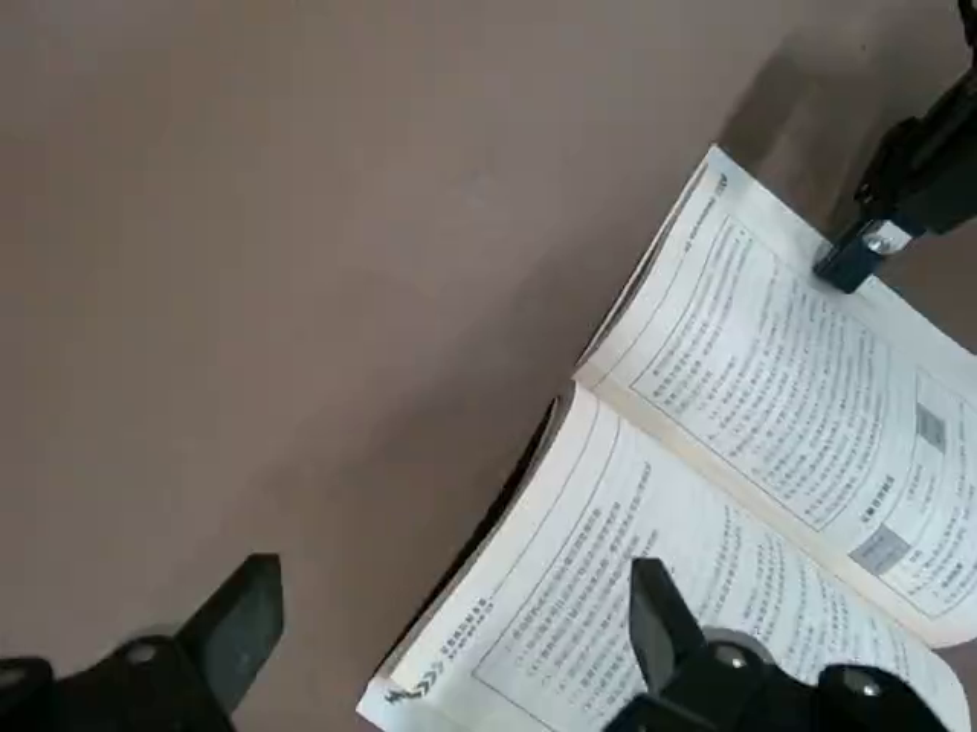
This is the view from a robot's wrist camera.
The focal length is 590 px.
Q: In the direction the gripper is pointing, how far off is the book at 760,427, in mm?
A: 125 mm
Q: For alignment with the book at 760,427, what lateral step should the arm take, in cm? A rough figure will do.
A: right: 13 cm
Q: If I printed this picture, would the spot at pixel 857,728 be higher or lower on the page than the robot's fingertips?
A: lower
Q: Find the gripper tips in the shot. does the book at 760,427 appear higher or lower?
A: higher
